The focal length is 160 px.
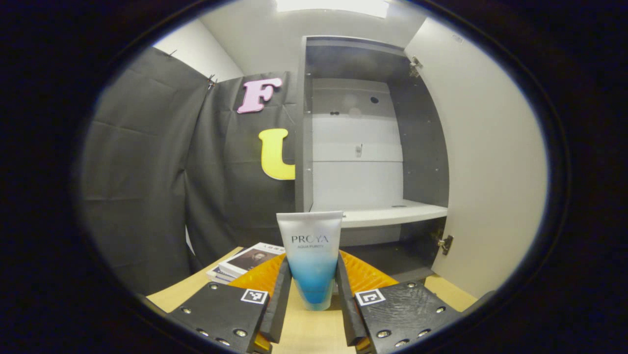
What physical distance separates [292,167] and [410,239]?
684mm

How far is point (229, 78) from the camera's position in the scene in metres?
1.712

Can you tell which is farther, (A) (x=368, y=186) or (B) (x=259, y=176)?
(B) (x=259, y=176)

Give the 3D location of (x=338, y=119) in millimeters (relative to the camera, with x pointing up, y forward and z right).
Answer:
(278, 599, 111)

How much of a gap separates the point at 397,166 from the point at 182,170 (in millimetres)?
1244

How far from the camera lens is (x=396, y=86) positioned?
1.651 ft

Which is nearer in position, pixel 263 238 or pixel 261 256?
pixel 261 256

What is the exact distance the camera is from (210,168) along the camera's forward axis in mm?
837

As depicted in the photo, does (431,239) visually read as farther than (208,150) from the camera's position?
No

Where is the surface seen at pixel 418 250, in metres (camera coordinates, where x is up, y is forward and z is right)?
(-0.284, 0.396, 0.369)

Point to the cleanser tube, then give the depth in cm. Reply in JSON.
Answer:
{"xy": [310, 255], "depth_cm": 10.8}

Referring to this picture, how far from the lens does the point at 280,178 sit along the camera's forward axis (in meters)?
0.825

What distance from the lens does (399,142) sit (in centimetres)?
57.9

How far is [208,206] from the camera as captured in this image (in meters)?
0.815

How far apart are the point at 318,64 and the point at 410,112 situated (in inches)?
17.25

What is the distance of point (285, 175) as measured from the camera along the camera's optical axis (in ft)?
2.707

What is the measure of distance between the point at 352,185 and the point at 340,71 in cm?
58.4

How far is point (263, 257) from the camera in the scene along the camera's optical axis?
513 millimetres

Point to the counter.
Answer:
(304, 329)
